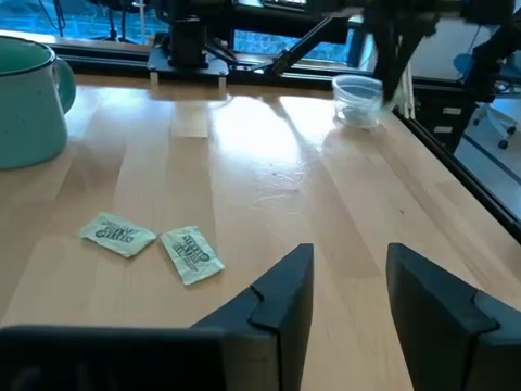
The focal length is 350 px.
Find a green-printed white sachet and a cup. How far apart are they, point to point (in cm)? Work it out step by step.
Green-printed white sachet: pixel (110, 229), depth ≈ 30.3 cm
Cup: pixel (15, 80), depth ≈ 30.2 cm
Difference in the image plane ≈ 15.3 cm
Depth difference = 30.3 - 30.2 = 0.1 cm
Distance = √(difference in the image plane² + depth difference²) = √(15.3² + 0.1²) = 15.3 cm
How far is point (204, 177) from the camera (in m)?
0.39
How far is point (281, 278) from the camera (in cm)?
8.0
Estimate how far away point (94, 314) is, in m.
0.24
